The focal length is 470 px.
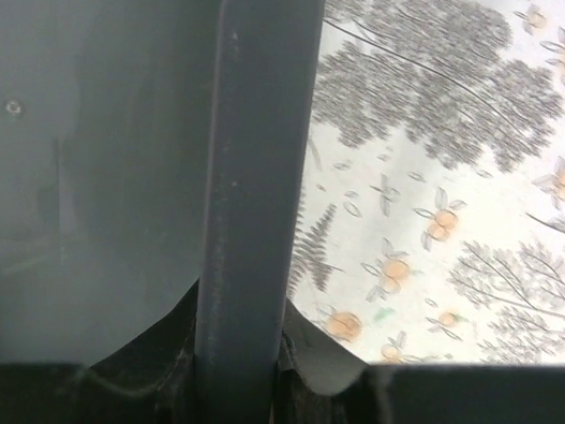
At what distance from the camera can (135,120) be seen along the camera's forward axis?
237mm

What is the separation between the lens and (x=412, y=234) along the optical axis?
0.824 feet

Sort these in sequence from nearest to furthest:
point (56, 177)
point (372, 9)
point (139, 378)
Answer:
point (139, 378), point (372, 9), point (56, 177)

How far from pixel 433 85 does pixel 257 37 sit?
0.586ft

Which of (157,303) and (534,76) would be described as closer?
(534,76)

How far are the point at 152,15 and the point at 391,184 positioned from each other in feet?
0.48

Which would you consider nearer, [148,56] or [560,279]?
[148,56]

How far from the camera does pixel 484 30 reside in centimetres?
22.6

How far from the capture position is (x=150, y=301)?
0.855 ft

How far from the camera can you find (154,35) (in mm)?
227

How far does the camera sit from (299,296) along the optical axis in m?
0.26

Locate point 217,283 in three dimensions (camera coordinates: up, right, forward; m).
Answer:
(-0.013, -0.012, 0.083)

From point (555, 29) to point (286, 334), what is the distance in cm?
20.9

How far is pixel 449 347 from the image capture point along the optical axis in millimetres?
268

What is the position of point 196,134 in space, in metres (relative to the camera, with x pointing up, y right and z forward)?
(0.039, -0.045, 0.237)

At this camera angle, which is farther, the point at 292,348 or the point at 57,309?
the point at 57,309

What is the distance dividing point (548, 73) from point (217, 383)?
0.22 m

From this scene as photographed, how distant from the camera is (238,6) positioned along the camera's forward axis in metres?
0.07

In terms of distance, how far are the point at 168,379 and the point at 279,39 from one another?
0.180ft

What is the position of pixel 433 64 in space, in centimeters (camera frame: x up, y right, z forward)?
(6.9, 7.1, 23.0)

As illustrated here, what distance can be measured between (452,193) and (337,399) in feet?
0.73

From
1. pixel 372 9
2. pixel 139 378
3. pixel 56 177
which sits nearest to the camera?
pixel 139 378

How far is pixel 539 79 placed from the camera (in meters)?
0.23
